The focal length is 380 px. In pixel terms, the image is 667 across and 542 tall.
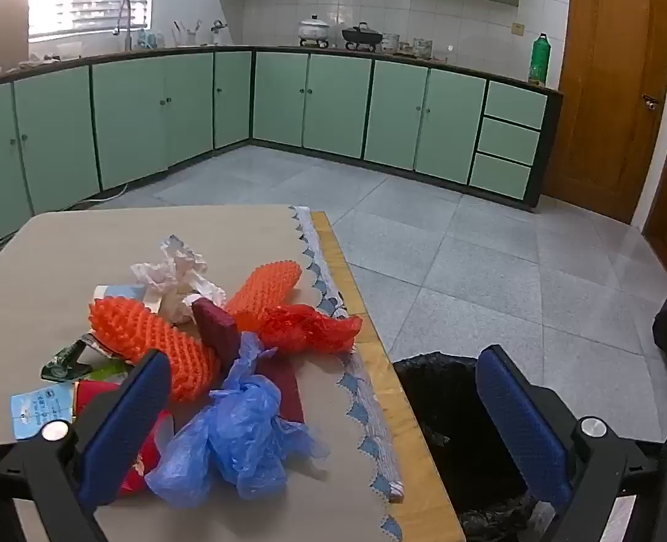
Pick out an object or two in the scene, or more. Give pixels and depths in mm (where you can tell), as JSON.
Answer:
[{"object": "dark red block", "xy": [217, 330], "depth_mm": 277}, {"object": "red mesh bag", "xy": [309, 327]}, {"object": "crumpled blue plastic bag", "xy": [239, 431], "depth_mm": 207}, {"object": "bare wooden strip", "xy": [417, 462], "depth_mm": 282}, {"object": "small table", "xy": [18, 290], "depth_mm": 366}]

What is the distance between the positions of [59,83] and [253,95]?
155.1 cm

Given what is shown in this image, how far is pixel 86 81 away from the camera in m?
1.328

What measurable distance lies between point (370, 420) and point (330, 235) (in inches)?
13.53

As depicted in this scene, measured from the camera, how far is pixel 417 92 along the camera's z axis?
2047mm

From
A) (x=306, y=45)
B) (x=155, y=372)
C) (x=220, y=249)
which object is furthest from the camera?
(x=306, y=45)

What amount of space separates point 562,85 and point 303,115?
6.146 feet

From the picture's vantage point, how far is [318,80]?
2.272 m

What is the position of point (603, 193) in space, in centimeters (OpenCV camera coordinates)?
(201.5, -52.9, 222.2)

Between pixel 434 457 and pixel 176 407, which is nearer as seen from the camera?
pixel 176 407

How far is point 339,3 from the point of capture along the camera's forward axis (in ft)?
7.769

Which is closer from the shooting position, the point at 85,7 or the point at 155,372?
the point at 155,372

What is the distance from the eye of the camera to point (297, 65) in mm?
2274

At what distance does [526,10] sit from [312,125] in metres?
1.773

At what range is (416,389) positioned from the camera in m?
0.652

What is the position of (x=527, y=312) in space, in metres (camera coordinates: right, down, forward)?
(0.718, 0.165, 1.260)

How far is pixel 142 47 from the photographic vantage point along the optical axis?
6.470ft

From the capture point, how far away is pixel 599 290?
1.412 m
